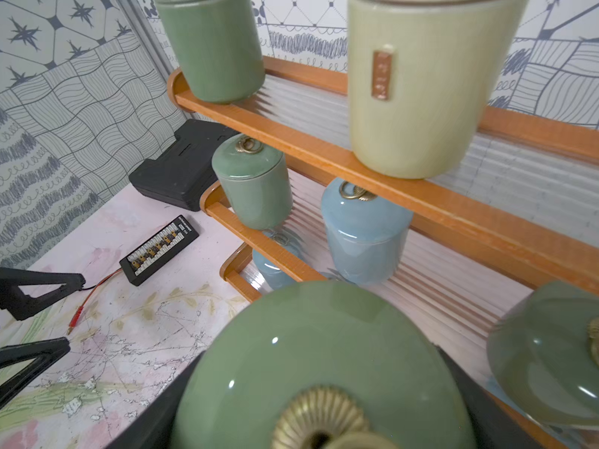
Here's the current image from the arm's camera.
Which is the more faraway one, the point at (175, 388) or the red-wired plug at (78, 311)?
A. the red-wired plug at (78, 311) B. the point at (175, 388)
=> A
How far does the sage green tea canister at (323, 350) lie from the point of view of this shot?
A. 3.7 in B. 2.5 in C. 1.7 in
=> B
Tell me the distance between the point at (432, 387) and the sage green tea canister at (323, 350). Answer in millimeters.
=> 28 mm.
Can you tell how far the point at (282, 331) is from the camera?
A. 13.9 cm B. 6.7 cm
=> B
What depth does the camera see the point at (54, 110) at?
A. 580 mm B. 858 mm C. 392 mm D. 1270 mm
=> A
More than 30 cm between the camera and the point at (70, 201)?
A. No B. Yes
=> B
